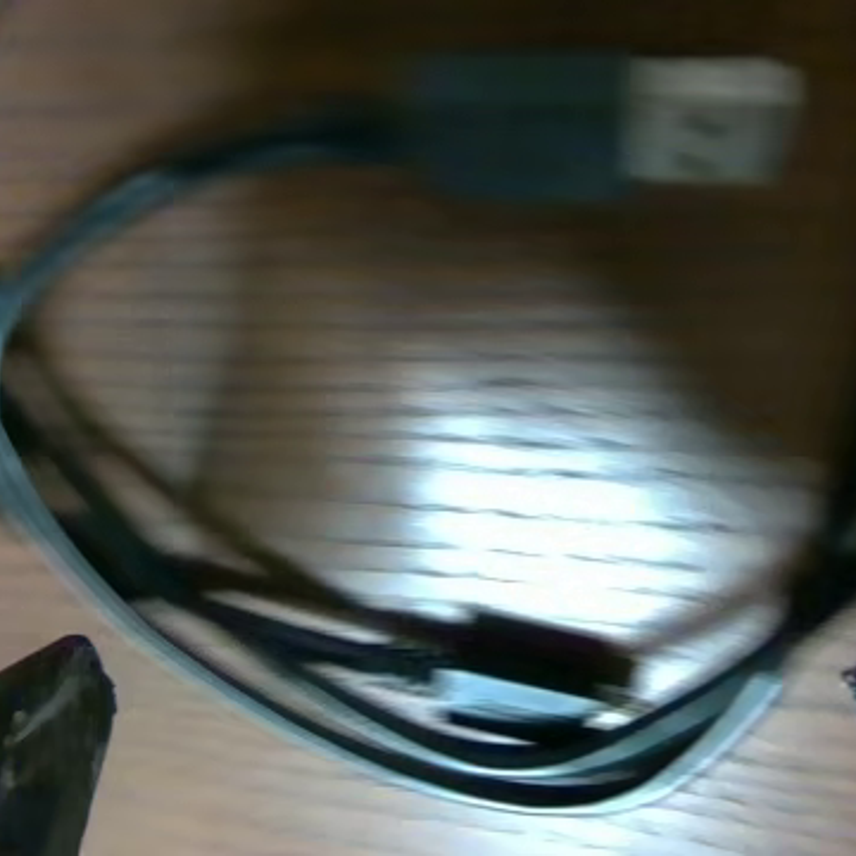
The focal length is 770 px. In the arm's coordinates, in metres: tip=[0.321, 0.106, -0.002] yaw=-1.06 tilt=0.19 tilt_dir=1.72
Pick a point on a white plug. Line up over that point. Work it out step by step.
White plug: at (712, 108)
Going straight down, the gripper lands at: (486, 645)
Offset right in the image ~ 0.022 m
Offset up in the image ~ 0.068 m
Image right, in the arm's axes = (cos(yaw), sin(yaw)) = (cos(-1.06), sin(-1.06)) = (0.489, -0.872)
Image up, in the arm's axes = (-sin(yaw), cos(yaw)) = (0.872, 0.489)
Move = offset right * image right + offset up * image up = 0.022 * (0.489, -0.872) + 0.068 * (0.872, 0.489) = (0.070, 0.014) m
New position = tip + move = (0.321, 0.106) + (0.070, 0.014) = (0.391, 0.120) m
Length of the move = sqrt(0.070**2 + 0.014**2) = 0.071 m
Lined up to begin with (within 0.02 m)? 0.071 >= 0.02, so no
